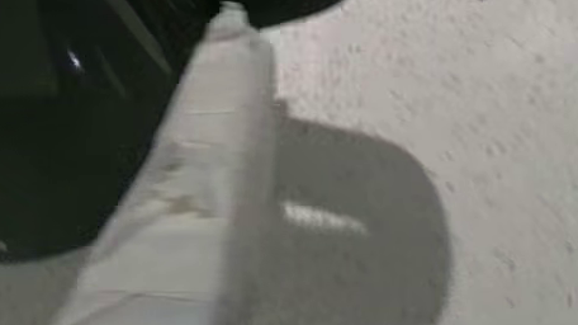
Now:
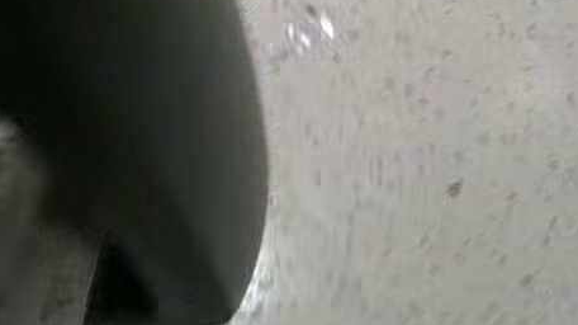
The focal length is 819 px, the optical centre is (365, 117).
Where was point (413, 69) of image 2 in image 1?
out of view
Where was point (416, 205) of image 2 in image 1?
[453, 9]
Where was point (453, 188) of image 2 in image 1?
out of view
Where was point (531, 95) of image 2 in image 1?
out of view
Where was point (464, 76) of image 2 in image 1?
out of view
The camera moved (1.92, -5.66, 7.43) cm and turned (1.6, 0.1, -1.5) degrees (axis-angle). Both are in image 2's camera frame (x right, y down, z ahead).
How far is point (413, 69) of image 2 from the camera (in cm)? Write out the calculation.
Same point in image 1: out of view, so can't triangulate
Depth ≈ 25.5 cm
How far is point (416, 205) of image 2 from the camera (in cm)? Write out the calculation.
Same point in image 1: (453, 9)
Lens distortion: small
Corrected for the turn = (453, 9) rotated by (-1.6, -0.1, 1.5) degrees = (454, 35)
Disparity in y = 35 - 205 = -170 px
Pixels from centre = 35 - 117 = -82 px
Depth = (focal length × move down - pixels from centre × move ahead) / disparity = (819 × (-5.66) - (-82) × 7.43) / (-170) = (-4635.54 - (-609.26)) / (-170) = -4026.28 / (-170) = 23.7 cm
